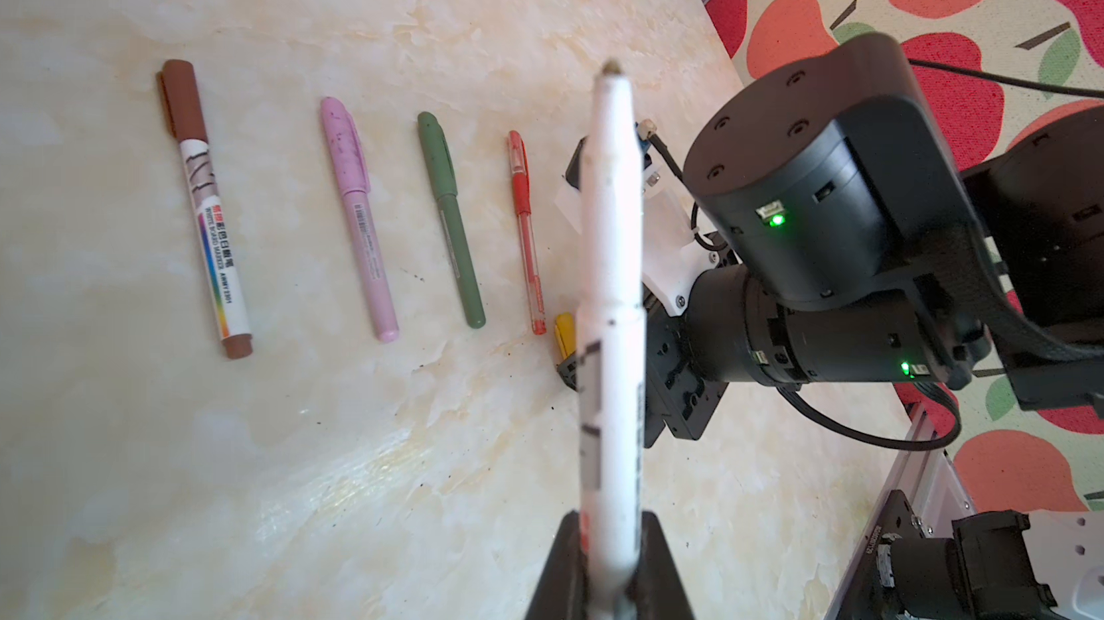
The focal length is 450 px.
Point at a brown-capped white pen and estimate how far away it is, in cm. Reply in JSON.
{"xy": [207, 219], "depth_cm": 20.3}
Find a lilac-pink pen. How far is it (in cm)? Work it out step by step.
Location: (358, 219)
Edges: (331, 97), (392, 341)
Span in the image = √((392 − 331)² + (341 − 97)²) = 252 px
Actual span ≈ 13.8 cm
Depth = focal length × actual span / span in the image = 450 × 13.8 / 252 = 24.6 cm
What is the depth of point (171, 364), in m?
0.18
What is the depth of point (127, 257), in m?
0.19
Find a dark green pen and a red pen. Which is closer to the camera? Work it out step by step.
Dark green pen: pixel (451, 219), depth ≈ 28.0 cm
Red pen: pixel (526, 235), depth ≈ 31.8 cm
Comparison: 28.0 < 31.8
Closer to the camera: dark green pen
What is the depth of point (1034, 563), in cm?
33.5
